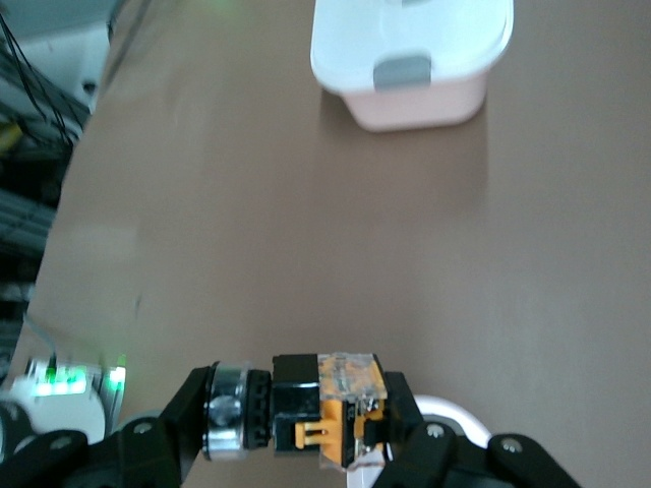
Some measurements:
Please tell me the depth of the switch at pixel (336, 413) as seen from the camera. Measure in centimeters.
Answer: approximately 13 centimeters
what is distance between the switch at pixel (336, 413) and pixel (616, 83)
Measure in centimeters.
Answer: approximately 61 centimeters
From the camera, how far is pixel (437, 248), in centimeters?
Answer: approximately 53 centimeters
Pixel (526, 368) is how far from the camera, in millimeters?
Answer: approximately 463 millimeters
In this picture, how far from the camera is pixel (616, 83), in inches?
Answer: approximately 20 inches
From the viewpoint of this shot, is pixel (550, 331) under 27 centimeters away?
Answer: no
